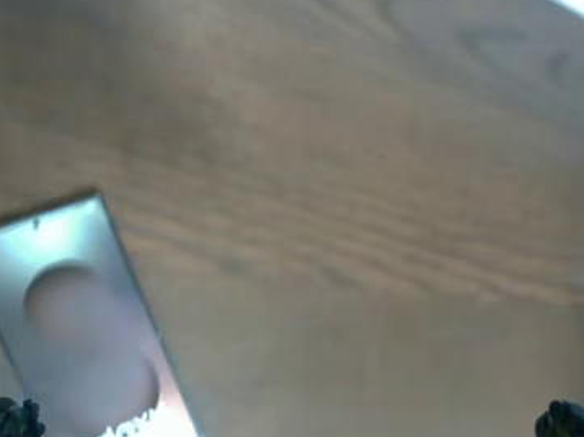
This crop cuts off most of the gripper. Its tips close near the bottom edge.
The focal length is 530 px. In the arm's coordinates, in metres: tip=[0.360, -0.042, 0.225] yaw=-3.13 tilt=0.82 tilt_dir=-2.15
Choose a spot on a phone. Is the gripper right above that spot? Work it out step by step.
Phone: pixel (49, 266)
Going straight down, the gripper lands at: (68, 374)
Error right in the image: about -0.014 m
Error up in the image: about 0.057 m
Image right, in the arm's axes = (cos(yaw), sin(yaw)) = (cos(-3.13), sin(-3.13)) = (-1.000, -0.012)
Image up, in the arm's axes = (-sin(yaw), cos(yaw)) = (0.012, -1.000)
Move = error right * image right + error up * image up = -0.014 * (-1.000, -0.012) + 0.057 * (0.012, -1.000) = (0.015, -0.057) m
New position = tip + move = (0.360, -0.042) + (0.015, -0.057) = (0.375, -0.099) m
Distance to move = sqrt(0.015^2 + (-0.057)^2) = 0.059 m
Lined up (within 0.02 m)? 0.059 >= 0.02, so no
